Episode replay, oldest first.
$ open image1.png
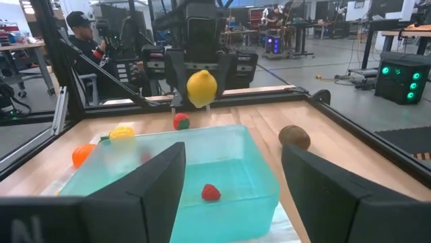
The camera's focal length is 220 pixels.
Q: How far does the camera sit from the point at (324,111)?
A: About 59 centimetres.
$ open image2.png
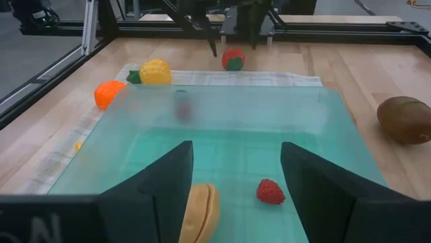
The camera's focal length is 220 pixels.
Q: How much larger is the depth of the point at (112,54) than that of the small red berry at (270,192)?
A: Roughly 30 centimetres farther from the camera.
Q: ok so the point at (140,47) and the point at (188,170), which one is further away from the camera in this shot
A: The point at (140,47) is the farther one.
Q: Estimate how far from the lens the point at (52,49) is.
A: The camera is 274 centimetres from the point at (52,49).
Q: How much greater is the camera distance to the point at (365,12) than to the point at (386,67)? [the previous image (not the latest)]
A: 80 centimetres behind.
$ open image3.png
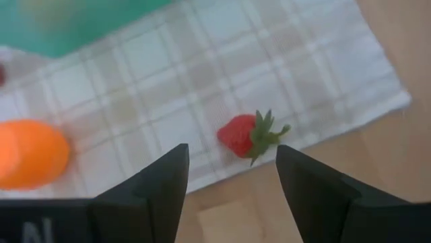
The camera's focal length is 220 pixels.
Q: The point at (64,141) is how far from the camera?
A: About 18 centimetres.
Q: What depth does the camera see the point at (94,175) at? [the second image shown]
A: Roughly 22 centimetres from the viewpoint.
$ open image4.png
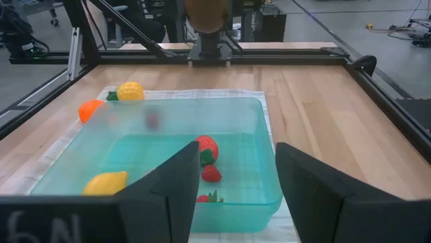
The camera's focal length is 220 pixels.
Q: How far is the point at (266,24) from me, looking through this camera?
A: About 237 centimetres from the camera.
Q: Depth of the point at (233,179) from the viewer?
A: The camera is 31 centimetres from the point at (233,179).
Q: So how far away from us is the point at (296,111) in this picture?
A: Approximately 43 centimetres.
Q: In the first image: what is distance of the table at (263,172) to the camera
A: Looks like 30 centimetres.
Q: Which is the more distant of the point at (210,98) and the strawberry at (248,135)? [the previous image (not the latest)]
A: The point at (210,98), it's more distant.
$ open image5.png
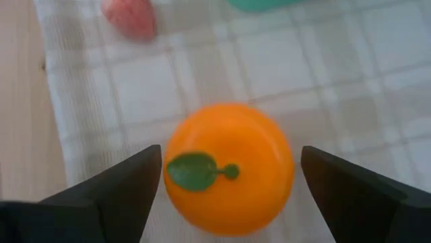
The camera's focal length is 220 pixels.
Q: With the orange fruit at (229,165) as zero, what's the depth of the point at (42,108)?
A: About 6 centimetres further away.
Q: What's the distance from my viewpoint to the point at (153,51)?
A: That's 12 centimetres.
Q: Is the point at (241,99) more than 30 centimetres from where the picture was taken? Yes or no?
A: No
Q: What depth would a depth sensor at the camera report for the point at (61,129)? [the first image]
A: Depth: 61 centimetres.
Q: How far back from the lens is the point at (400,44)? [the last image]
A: It's roughly 12 centimetres from the lens.
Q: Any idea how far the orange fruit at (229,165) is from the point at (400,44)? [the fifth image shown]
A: About 13 centimetres, straight-line.
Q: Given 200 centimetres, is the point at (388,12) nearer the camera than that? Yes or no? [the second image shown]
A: No
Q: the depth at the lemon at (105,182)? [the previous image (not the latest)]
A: Depth: 26 centimetres.
